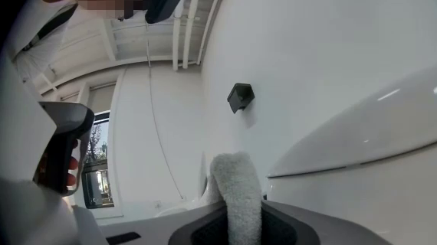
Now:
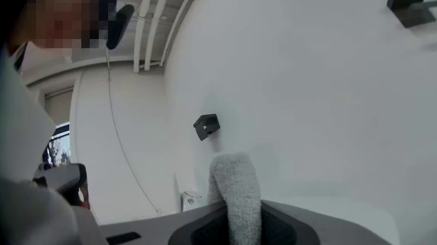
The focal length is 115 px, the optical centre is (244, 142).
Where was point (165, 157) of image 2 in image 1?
[198, 146]
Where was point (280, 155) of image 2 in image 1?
[325, 103]
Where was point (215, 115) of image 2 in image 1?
[249, 86]
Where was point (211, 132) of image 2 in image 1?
[244, 107]
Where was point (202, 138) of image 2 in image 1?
[234, 111]
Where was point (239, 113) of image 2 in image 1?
[274, 73]
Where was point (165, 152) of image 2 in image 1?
[199, 141]
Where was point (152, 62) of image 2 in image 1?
[189, 61]
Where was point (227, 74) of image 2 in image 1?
[260, 43]
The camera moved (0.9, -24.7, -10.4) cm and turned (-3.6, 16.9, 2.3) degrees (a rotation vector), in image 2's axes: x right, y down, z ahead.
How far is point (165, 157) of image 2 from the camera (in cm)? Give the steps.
Match in image 1: (198, 146)
Lens distortion: too large to triangulate
Depth ≈ 167.3 cm
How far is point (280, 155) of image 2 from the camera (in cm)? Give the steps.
Match in image 1: (325, 103)
Lens distortion: too large to triangulate
Depth ≈ 54.6 cm
